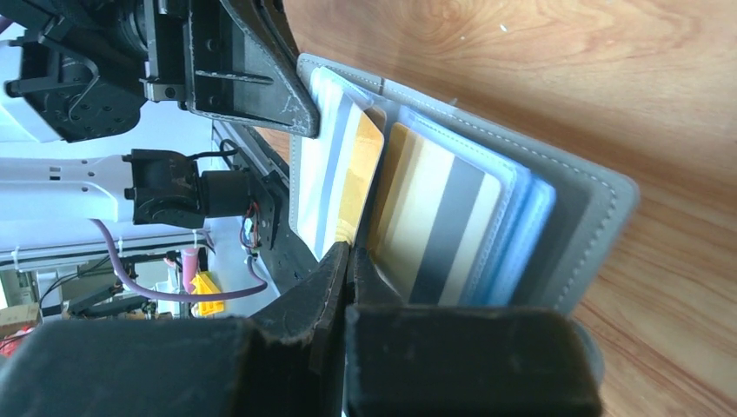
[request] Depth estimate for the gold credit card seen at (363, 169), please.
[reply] About 14.0 centimetres.
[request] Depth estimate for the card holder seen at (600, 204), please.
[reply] About 9.1 centimetres.
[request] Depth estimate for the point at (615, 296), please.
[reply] About 13.6 centimetres.
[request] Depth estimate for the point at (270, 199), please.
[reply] About 44.2 centimetres.
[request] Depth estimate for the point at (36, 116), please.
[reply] About 27.2 centimetres.
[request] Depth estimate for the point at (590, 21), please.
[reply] About 13.7 centimetres.
